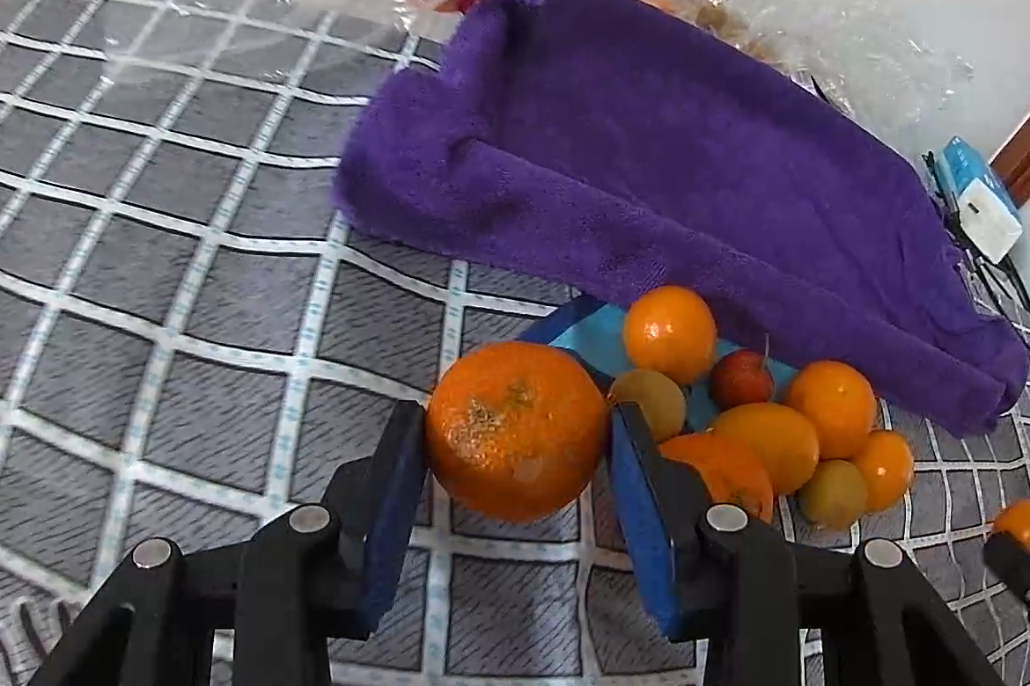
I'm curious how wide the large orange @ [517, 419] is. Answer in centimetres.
3.7 centimetres
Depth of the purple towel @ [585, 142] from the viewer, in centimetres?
23.9 centimetres
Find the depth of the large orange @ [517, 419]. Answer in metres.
0.103 metres
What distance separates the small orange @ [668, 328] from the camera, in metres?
0.165 metres
